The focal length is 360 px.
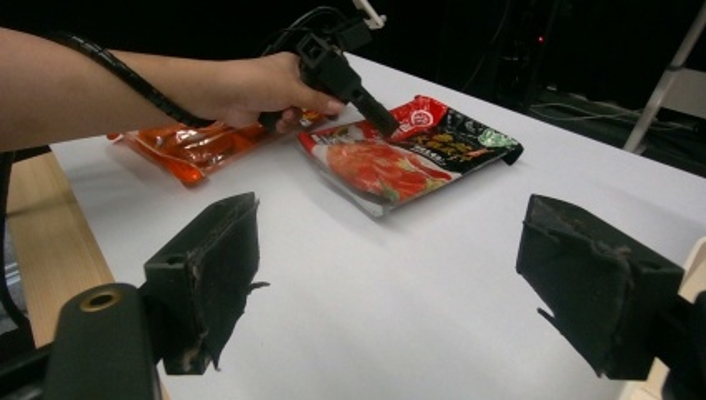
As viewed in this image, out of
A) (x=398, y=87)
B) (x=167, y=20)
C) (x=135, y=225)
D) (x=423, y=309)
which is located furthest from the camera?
(x=167, y=20)

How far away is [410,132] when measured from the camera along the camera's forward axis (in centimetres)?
43.1

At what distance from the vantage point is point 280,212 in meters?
0.338

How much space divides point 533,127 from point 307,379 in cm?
41.1

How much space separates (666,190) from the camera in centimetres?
35.9

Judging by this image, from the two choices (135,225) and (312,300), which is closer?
(312,300)

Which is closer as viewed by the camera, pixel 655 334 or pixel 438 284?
pixel 655 334

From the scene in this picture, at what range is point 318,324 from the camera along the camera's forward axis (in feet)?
0.813

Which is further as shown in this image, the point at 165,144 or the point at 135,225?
the point at 165,144

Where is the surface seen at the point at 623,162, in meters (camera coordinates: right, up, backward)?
(0.303, 0.041, -0.401)

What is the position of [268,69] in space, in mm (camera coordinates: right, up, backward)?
(-82, 129, -357)

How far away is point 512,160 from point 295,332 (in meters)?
0.292

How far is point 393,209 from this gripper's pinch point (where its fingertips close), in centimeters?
23.0

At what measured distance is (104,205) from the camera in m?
0.347

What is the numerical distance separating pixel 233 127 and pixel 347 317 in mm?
276

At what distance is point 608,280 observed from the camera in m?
0.069

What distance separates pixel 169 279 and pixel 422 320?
214 millimetres

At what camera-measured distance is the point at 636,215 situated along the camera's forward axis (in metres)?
0.330

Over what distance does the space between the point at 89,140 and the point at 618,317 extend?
539 millimetres

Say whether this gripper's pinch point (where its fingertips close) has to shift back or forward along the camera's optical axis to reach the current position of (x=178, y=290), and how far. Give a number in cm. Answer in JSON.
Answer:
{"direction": "back", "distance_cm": 4.8}

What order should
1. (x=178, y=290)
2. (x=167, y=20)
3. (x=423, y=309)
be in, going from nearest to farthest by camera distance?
(x=178, y=290) < (x=423, y=309) < (x=167, y=20)

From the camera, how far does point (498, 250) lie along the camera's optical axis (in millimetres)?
299

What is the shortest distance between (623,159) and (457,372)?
1.121ft

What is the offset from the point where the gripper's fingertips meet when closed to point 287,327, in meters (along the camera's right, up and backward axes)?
(-0.053, -0.080, -0.133)

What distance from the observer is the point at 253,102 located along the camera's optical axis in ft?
1.180

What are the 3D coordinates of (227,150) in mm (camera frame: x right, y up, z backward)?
(-139, 54, -404)

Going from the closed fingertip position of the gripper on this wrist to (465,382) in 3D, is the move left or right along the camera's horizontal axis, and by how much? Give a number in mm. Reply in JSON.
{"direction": "right", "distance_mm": 59}
